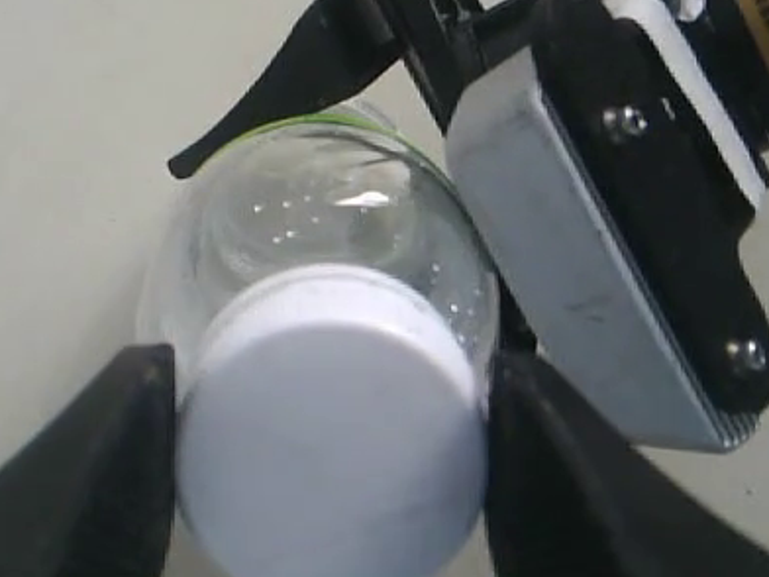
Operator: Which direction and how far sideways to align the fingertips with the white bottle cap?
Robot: Left by 0.003 m
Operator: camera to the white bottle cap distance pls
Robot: ~0.108 m
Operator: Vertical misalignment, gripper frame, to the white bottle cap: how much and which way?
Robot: Up by 0.011 m
